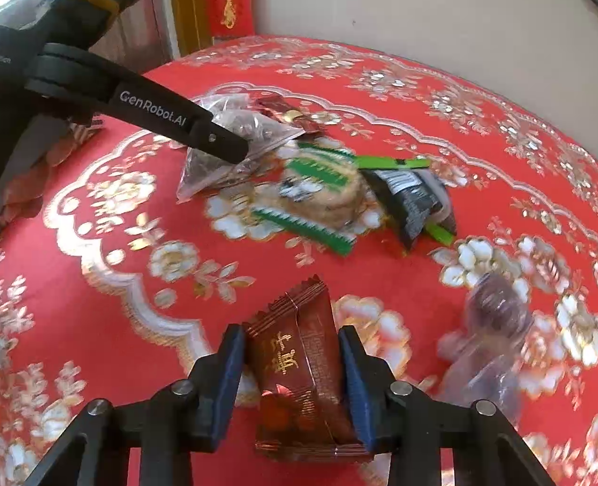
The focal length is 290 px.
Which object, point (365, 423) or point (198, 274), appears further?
point (198, 274)

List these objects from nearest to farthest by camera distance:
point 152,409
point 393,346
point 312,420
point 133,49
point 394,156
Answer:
1. point 152,409
2. point 312,420
3. point 393,346
4. point 394,156
5. point 133,49

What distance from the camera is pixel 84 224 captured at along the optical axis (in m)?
0.178

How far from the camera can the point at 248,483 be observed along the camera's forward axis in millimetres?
89

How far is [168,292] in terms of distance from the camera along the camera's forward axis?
14.7 cm

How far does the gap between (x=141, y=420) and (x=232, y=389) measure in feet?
0.103

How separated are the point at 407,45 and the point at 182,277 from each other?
55.9 centimetres

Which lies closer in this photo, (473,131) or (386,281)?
(386,281)

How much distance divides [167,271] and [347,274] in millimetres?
101

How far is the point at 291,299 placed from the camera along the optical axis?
12.0 centimetres

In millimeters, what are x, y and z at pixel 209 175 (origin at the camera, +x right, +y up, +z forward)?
(-59, 46, 186)

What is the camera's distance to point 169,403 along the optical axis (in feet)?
0.211

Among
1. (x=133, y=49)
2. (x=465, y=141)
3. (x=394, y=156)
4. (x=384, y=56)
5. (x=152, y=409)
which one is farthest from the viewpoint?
(x=133, y=49)

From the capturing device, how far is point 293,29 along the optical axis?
52.6 centimetres

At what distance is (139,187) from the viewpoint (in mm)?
201

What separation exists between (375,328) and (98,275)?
165 millimetres

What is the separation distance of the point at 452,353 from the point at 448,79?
0.474 m

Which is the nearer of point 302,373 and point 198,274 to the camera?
point 302,373

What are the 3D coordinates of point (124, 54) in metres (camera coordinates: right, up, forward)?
(-0.416, 0.474, 0.508)

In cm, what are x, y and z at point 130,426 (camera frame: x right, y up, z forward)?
(-4.7, -5.0, 5.9)

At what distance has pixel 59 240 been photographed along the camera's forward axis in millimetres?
169

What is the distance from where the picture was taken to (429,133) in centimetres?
25.9

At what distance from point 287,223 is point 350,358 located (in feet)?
0.310
